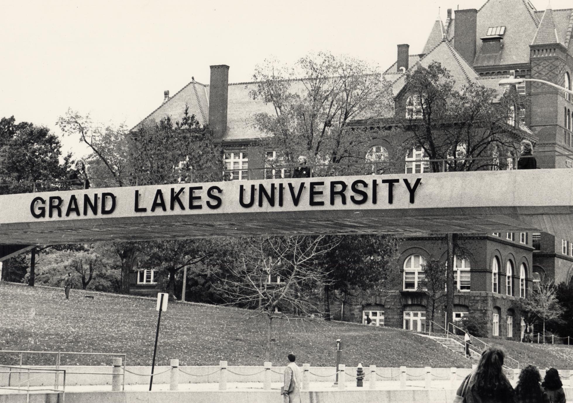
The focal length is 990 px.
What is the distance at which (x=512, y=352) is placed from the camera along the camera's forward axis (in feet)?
177

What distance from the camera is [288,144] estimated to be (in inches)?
2128

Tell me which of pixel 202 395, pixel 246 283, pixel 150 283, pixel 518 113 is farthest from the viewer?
pixel 150 283

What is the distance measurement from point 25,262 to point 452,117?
126 ft

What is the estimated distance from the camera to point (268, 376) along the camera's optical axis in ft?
94.3

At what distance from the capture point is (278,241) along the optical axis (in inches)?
1908

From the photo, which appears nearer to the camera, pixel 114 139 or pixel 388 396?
pixel 388 396

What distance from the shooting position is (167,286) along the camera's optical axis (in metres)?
61.3

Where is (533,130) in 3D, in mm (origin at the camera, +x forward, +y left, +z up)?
(79938, -19874, 5727)

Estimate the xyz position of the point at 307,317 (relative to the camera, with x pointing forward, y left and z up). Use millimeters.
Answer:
(48500, -1013, -5687)

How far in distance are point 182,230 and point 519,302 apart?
49529mm

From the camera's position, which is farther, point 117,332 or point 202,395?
point 117,332

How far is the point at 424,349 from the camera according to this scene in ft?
161

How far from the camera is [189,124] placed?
65625 mm

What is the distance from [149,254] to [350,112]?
1420cm

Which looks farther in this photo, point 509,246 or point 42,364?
point 509,246

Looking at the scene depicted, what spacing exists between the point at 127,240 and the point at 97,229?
183 inches

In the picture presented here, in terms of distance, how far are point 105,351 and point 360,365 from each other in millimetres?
9584

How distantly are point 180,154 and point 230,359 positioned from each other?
2230 cm

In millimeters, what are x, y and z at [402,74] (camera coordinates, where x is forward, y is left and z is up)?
(75062, -8724, 9596)

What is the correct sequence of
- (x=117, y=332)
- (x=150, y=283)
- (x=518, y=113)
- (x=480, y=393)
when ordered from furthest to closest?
(x=150, y=283) > (x=518, y=113) > (x=117, y=332) > (x=480, y=393)

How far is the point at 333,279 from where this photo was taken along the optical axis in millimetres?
54906

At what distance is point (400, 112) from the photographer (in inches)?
2621
